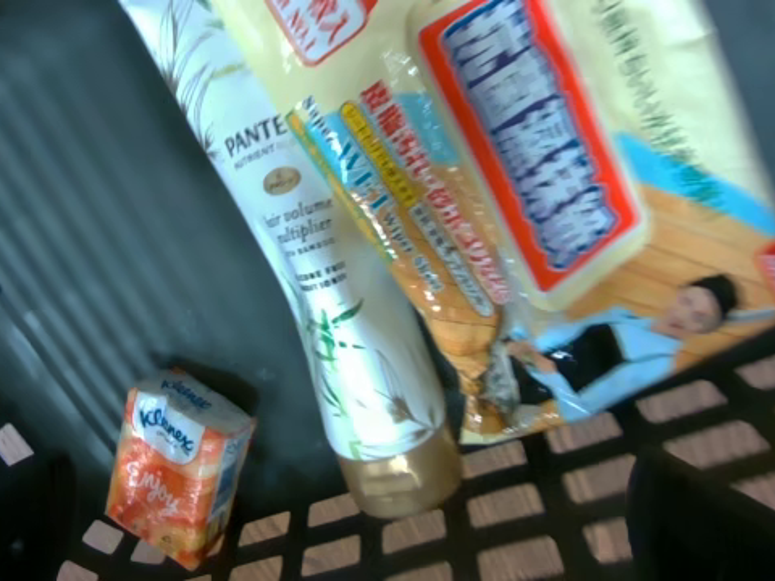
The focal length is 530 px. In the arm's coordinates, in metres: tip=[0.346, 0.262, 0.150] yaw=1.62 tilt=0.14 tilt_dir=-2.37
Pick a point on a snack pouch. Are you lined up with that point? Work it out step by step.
Snack pouch: at (184, 438)
Where the gripper would land: (362, 307)
Offset right in the picture ≈ -0.071 m
Offset up in the picture ≈ -0.066 m
Picture right, in the arm's axes = (cos(yaw), sin(yaw)) = (cos(1.62), sin(1.62)) = (-0.049, 0.999)
Picture up, in the arm's axes = (-sin(yaw), cos(yaw)) = (-0.999, -0.049)
Move = offset right * picture right + offset up * picture up = -0.071 * (-0.049, 0.999) + (-0.066) * (-0.999, -0.049) = (0.069, -0.068) m
Goal = tip + move = (0.346, 0.262) + (0.069, -0.068) = (0.415, 0.194) m
Length of the move = sqrt(0.069^2 + (-0.068)^2) = 0.097 m
Lined up (within 0.02 m)? 0.097 >= 0.02, so no
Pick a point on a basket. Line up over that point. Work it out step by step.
Basket: at (47, 268)
Where the gripper would land: (362, 307)
Offset right in the picture ≈ -0.140 m
Offset up in the picture ≈ -0.006 m (as if seen from straight overhead; perspective puts the point's pixel above the landing spot)
Picture right, in the arm's axes = (cos(yaw), sin(yaw)) = (cos(1.62), sin(1.62)) = (-0.049, 0.999)
Picture up, in the arm's axes = (-sin(yaw), cos(yaw)) = (-0.999, -0.049)
Move = offset right * picture right + offset up * picture up = -0.140 * (-0.049, 0.999) + (-0.006) * (-0.999, -0.049) = (0.013, -0.140) m
Goal = tip + move = (0.346, 0.262) + (0.013, -0.140) = (0.359, 0.122) m
Length of the move = sqrt(0.013^2 + (-0.140)^2) = 0.141 m
Lined up before the move (within 0.02 m)? 0.141 >= 0.02, so no
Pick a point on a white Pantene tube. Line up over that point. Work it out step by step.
White Pantene tube: at (375, 378)
Where the gripper would land: (362, 307)
Offset right in the picture ≈ 0.005 m
Offset up in the picture ≈ -0.023 m
Picture right, in the arm's axes = (cos(yaw), sin(yaw)) = (cos(1.62), sin(1.62)) = (-0.049, 0.999)
Picture up, in the arm's axes = (-sin(yaw), cos(yaw)) = (-0.999, -0.049)
Move = offset right * picture right + offset up * picture up = 0.005 * (-0.049, 0.999) + (-0.023) * (-0.999, -0.049) = (0.023, 0.006) m
Goal = tip + move = (0.346, 0.262) + (0.023, 0.006) = (0.369, 0.268) m
Length of the move = sqrt(0.023^2 + 0.006^2) = 0.024 m
Lined up before the move (within 0.02 m)? 0.024 >= 0.02, so no
